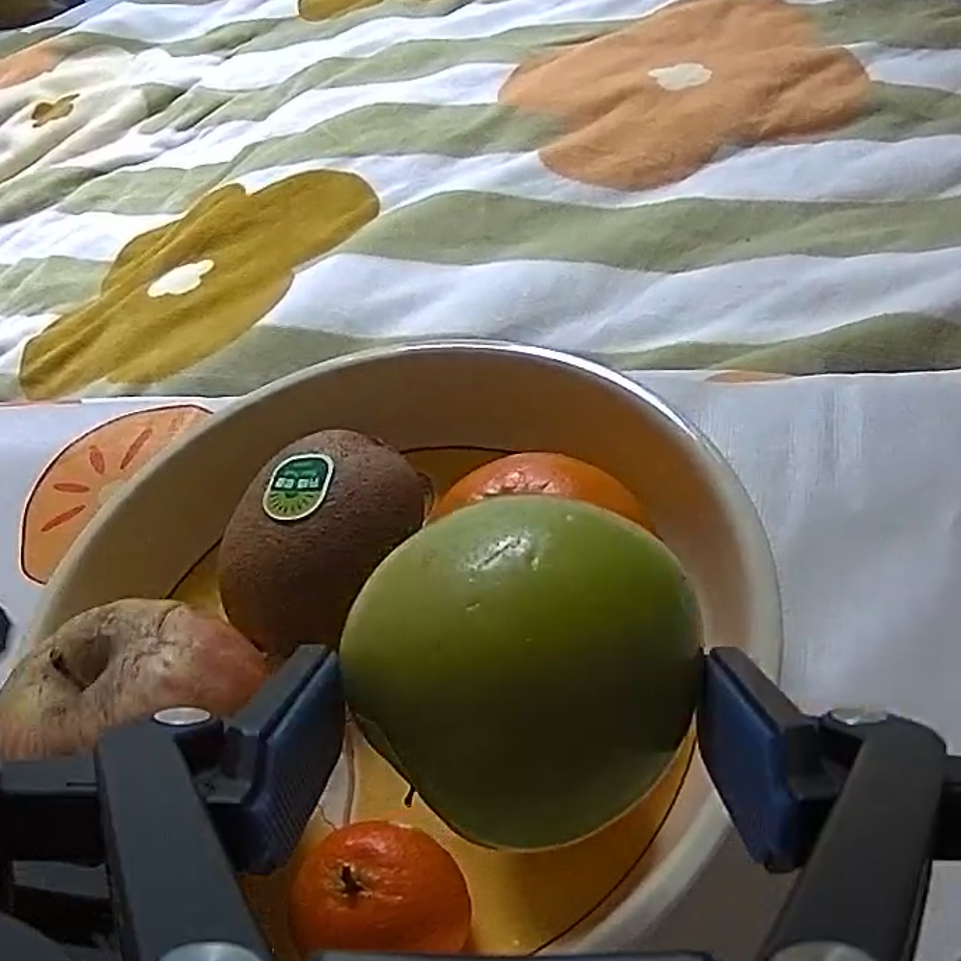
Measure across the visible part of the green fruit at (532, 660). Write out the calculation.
Actual span ≈ 4.7 cm
Edge pixels: (403, 776), (661, 545)
Apparent span = √((661 − 403)² + (776 − 545)²) = 346 px
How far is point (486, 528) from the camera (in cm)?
13.8
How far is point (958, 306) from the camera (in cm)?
52.8
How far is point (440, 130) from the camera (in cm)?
79.8
